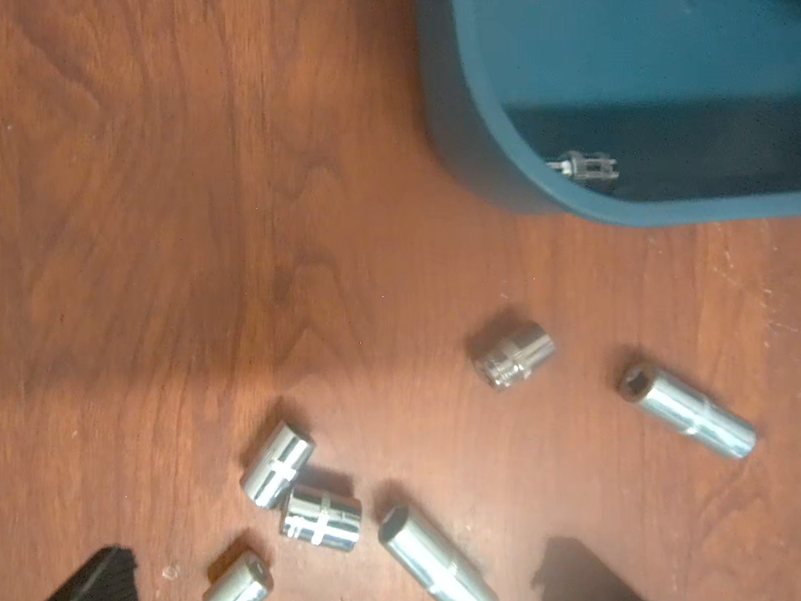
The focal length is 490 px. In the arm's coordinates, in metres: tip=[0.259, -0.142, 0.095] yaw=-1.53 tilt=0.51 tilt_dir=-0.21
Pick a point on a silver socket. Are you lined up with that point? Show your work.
Silver socket: pixel (652, 387)
Where the gripper would land: (314, 424)
Offset right in the picture ≈ 0.126 m
Offset up in the picture ≈ 0.012 m
Picture right, in the arm's axes = (cos(yaw), sin(yaw)) = (cos(-1.53), sin(-1.53)) = (0.041, -0.999)
Picture up, in the arm's axes = (-sin(yaw), cos(yaw)) = (0.999, 0.041)
Move = offset right × picture right + offset up × picture up = 0.126 × (0.041, -0.999) + 0.012 × (0.999, 0.041) = (0.017, -0.125) m
New position = tip + move = (0.259, -0.142) + (0.017, -0.125) = (0.276, -0.267) m
Length of the move = √(0.017² + (-0.125)²) = 0.126 m
Lined up (within 0.02 m)? 0.126 ≥ 0.02, so no
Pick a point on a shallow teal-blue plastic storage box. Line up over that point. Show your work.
Shallow teal-blue plastic storage box: pixel (633, 26)
Where the gripper would land: (314, 424)
Offset right in the picture ≈ 0.125 m
Offset up in the picture ≈ 0.142 m
Picture right, in the arm's axes = (cos(yaw), sin(yaw)) = (cos(-1.53), sin(-1.53)) = (0.041, -0.999)
Picture up, in the arm's axes = (-sin(yaw), cos(yaw)) = (0.999, 0.041)
Move = offset right × picture right + offset up × picture up = 0.125 × (0.041, -0.999) + 0.142 × (0.999, 0.041) = (0.147, -0.119) m
New position = tip + move = (0.259, -0.142) + (0.147, -0.119) = (0.406, -0.261) m
Length of the move = √(0.147² + (-0.119)²) = 0.189 m
Lined up before moving (within 0.02 m)? 0.189 ≥ 0.02, so no
